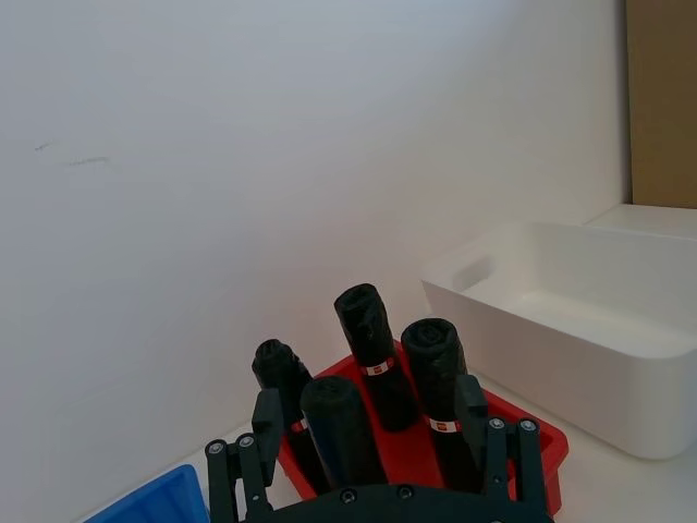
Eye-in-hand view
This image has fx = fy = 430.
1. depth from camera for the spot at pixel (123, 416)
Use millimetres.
467 millimetres.
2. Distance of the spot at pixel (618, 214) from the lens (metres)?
0.791 metres.
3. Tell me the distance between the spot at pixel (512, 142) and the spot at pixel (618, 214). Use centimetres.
28.8 centimetres.
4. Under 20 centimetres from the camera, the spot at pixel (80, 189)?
No.
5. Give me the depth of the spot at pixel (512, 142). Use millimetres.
671 millimetres.
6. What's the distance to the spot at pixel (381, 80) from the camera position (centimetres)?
54.7 centimetres.
